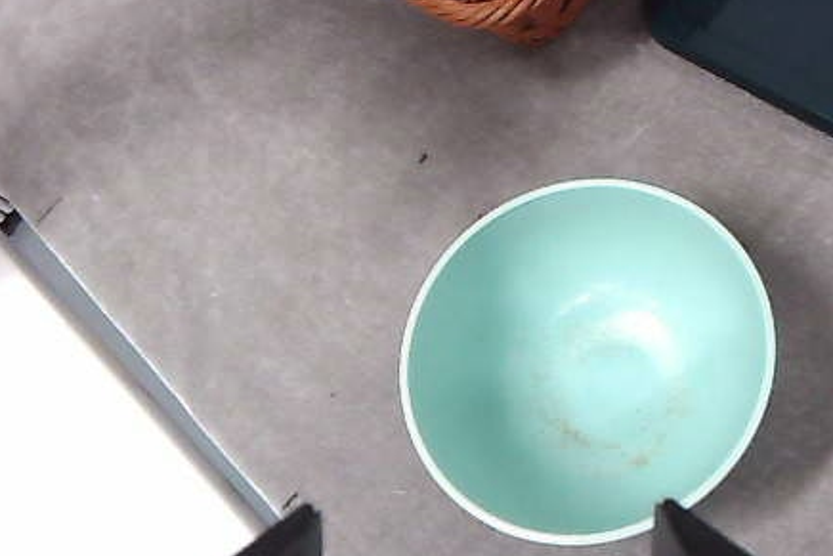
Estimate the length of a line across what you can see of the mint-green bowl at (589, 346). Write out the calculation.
Physical span: about 12.1 cm
Edge pixels: (419, 454), (754, 266)
Span in the image = sqrt((754 - 419)^2 + (454 - 266)^2) = 384 px
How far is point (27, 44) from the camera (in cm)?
50.3
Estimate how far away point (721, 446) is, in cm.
27.3
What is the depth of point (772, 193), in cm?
32.5
